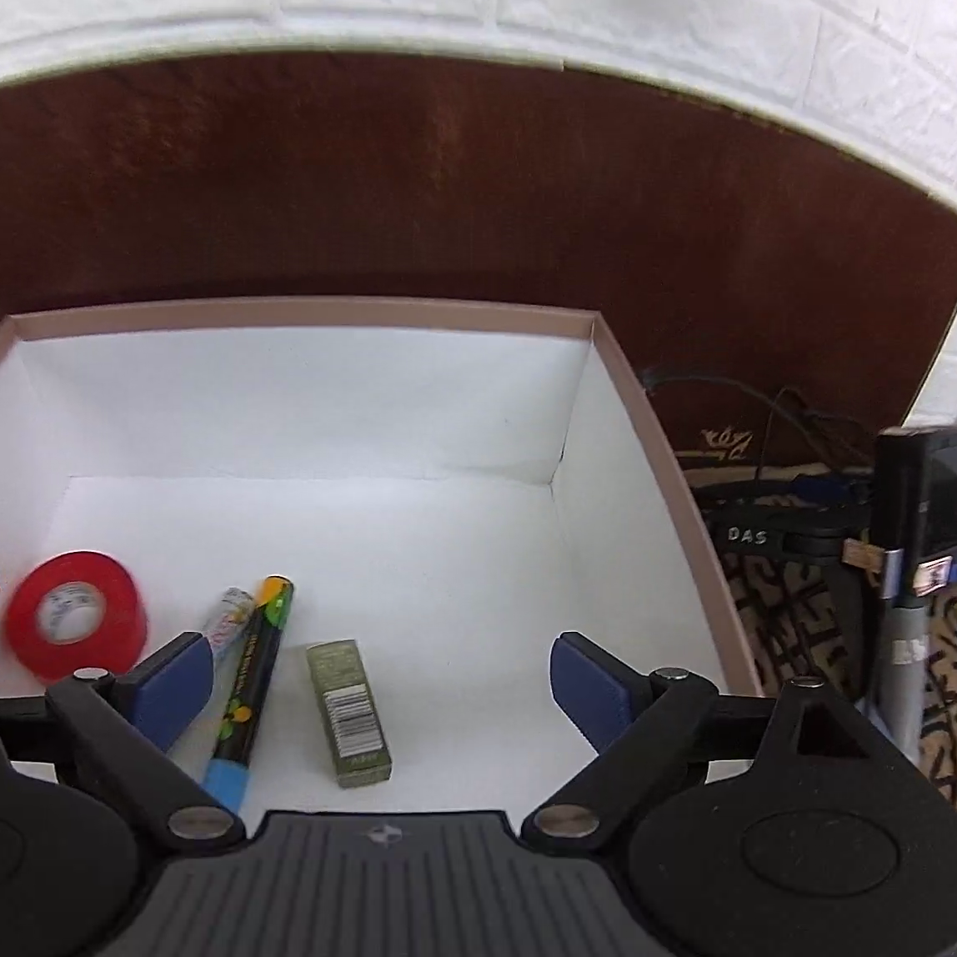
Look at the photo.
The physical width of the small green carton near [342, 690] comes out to 2.2 cm.
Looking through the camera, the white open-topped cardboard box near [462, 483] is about 36.5 cm away.
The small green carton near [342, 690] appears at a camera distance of 25.3 cm.
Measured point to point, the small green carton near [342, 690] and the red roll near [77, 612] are 13.6 cm apart.
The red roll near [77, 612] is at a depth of 27.4 cm.
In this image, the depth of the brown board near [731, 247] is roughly 28.8 cm.
